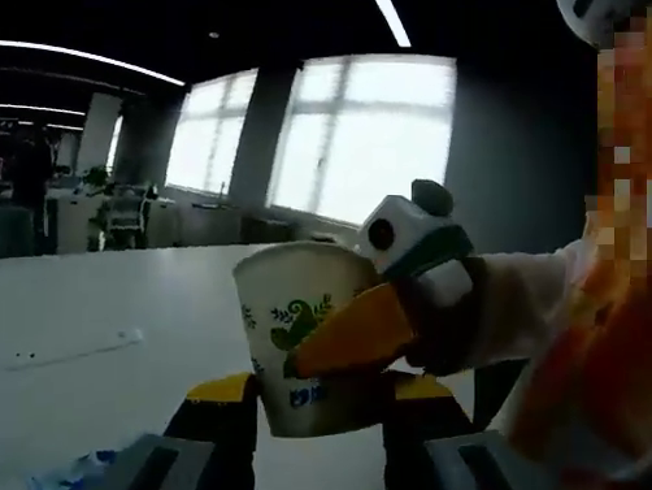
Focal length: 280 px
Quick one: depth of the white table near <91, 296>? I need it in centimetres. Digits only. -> 46.7
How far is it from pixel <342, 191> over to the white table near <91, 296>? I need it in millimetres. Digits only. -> 2273
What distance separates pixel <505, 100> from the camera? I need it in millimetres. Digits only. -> 1669
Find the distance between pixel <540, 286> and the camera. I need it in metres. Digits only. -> 0.170
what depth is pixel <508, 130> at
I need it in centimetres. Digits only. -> 169.3
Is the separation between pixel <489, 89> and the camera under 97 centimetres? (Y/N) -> N.
